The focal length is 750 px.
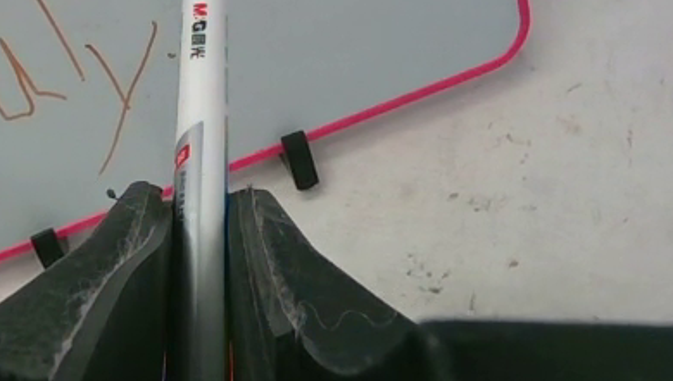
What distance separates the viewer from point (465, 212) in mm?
409

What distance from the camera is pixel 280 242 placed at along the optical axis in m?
0.108

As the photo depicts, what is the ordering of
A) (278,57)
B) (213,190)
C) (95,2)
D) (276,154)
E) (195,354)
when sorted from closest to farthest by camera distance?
(195,354) < (213,190) < (95,2) < (278,57) < (276,154)

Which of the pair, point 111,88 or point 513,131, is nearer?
point 111,88

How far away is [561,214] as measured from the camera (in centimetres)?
40.5

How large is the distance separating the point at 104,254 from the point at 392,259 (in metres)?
0.307

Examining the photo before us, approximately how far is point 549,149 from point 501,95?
0.041 m

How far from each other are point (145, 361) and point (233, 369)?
0.076 feet

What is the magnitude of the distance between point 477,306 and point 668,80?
0.564 feet

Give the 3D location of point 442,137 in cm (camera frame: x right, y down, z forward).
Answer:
(5.7, -3.1, 43.1)

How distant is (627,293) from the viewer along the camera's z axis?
385 mm

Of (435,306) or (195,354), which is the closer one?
(195,354)

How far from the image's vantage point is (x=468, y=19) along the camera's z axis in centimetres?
40.3

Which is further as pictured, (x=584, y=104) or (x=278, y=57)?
(x=584, y=104)

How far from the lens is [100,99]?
1.184 ft

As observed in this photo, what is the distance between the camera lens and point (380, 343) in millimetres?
74

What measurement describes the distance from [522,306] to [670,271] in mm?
71

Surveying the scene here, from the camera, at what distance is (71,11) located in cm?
33.5

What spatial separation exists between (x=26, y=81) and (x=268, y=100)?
12.3 cm

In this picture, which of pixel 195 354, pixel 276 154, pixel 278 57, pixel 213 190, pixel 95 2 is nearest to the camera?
pixel 195 354

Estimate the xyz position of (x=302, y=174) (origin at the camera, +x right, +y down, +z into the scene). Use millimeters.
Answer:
(-19, -9, 406)

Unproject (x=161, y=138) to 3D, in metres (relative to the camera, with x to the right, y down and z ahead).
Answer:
(-0.091, -0.027, 0.382)

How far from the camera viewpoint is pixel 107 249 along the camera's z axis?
0.330 ft
